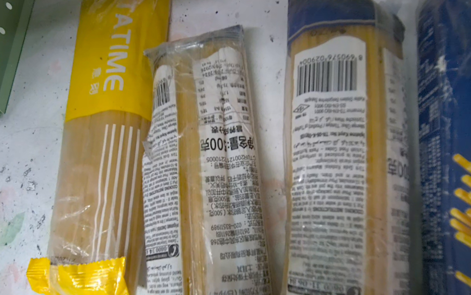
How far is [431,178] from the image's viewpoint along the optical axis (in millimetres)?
129

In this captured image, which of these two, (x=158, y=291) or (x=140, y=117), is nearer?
(x=158, y=291)

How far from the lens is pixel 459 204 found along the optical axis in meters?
0.12

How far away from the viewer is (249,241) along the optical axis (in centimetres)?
14.6

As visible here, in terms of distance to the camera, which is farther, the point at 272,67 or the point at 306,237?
the point at 272,67

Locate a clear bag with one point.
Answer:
(210,209)

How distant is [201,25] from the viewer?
24.5cm

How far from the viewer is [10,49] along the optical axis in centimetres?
30.9

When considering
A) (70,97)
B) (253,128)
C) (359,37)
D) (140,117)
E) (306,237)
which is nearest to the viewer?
(306,237)

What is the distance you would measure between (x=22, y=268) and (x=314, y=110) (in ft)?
0.86

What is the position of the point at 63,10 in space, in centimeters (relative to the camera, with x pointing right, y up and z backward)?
(-18.7, 13.6, -31.1)

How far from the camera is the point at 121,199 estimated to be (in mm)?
172

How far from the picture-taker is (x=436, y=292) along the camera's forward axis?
11.0 centimetres

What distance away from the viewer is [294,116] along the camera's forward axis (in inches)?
6.02

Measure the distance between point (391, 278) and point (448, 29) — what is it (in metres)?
0.12

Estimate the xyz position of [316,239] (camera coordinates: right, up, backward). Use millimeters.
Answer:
(40, -43, -125)

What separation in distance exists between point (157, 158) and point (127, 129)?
38mm

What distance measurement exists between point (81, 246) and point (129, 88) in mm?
110
